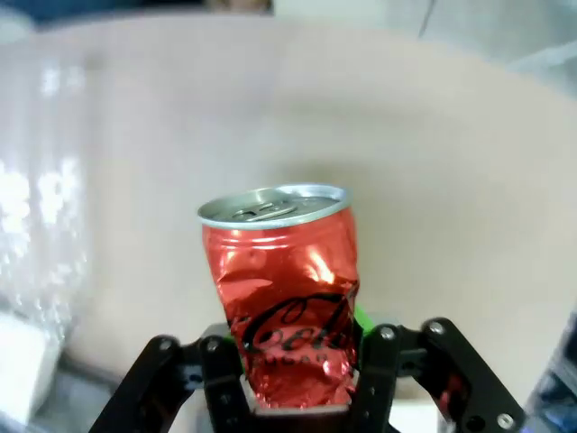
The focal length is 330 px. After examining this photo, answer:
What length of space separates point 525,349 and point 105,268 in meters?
0.376

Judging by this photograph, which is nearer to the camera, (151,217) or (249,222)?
(249,222)

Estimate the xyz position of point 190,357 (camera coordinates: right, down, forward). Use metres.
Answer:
(-0.035, 0.047, 0.103)

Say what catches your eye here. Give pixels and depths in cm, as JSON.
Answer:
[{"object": "red can", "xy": [284, 289], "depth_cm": 10.7}]

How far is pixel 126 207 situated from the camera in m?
0.224

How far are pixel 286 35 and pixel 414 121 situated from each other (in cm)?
10.4

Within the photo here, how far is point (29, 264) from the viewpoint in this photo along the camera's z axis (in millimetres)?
234

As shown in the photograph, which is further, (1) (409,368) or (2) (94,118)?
(2) (94,118)

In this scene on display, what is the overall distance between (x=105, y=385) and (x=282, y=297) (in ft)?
0.844

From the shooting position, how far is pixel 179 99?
20.7cm

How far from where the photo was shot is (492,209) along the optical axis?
8.45 inches

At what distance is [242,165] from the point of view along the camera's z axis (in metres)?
0.216

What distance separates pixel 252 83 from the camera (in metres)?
0.204

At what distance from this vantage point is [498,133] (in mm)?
202

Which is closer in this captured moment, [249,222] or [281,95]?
[249,222]

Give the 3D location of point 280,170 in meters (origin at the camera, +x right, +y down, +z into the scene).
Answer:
(-0.008, -0.034, 0.216)

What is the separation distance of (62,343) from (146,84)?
25.6cm

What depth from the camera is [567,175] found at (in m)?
0.203
